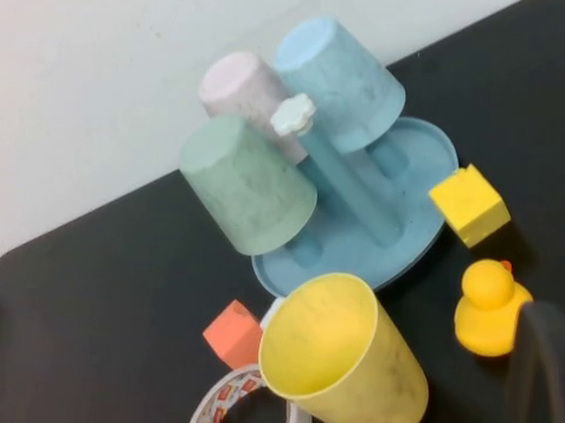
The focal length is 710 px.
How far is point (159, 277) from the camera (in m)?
0.56
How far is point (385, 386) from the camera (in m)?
0.33
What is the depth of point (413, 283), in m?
0.41
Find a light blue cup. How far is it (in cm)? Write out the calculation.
Location: (322, 62)
Edge pixels: (294, 30), (384, 133)
Size in pixels = sqrt((384 - 294)**2 + (133 - 30)**2) = 137 px
True size ~ 8.6 cm
Distance = focal length * true size / size in pixels = 710 * 8.6 / 137 = 44.6 cm
